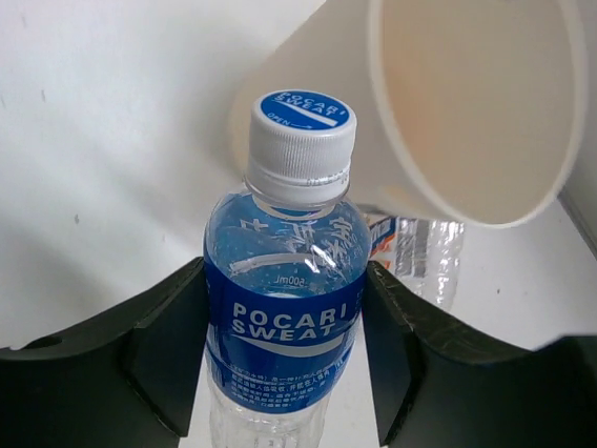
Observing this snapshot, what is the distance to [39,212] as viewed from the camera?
0.337m

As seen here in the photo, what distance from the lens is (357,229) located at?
0.136 metres

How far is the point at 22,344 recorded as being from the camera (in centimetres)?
33.4

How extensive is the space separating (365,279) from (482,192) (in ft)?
0.642

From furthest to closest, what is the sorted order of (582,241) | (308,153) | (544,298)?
(582,241)
(544,298)
(308,153)

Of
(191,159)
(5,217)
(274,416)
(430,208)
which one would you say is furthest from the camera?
(191,159)

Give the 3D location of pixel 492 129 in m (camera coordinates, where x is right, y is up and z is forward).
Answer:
(0.157, 0.076, 0.331)

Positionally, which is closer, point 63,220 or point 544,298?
point 63,220

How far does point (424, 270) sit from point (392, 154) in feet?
0.921

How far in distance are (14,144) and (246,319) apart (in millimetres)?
308

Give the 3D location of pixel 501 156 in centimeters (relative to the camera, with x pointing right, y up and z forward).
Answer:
(15.6, 5.2, 31.4)

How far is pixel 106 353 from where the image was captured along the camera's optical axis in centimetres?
7.0

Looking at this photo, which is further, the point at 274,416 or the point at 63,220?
the point at 63,220

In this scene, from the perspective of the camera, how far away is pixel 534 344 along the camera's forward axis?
0.688m

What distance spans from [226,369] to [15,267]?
27.5 centimetres

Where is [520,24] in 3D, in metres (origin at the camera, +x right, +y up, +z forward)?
(0.165, 0.148, 0.302)

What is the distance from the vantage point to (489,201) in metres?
0.279

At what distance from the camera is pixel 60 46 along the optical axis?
0.342 meters

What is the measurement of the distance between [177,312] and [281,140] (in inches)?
2.06

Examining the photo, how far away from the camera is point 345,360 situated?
0.154m

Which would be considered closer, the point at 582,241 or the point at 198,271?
the point at 198,271

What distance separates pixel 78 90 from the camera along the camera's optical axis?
13.72 inches

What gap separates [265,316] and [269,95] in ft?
0.212
